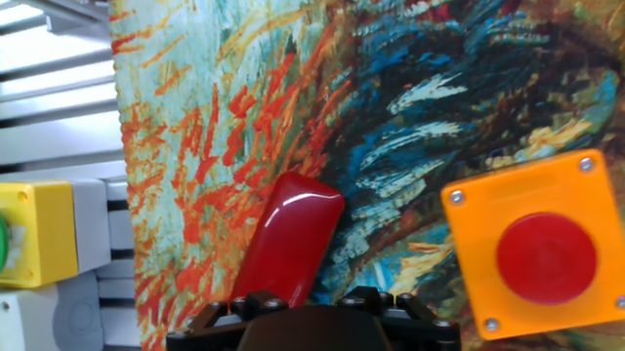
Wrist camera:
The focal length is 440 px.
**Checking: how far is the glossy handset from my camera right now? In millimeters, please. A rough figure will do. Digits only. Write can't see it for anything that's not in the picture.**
279

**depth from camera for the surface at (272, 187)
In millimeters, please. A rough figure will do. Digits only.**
315

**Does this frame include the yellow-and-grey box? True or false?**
True

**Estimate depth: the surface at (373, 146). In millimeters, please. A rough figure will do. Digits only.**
290

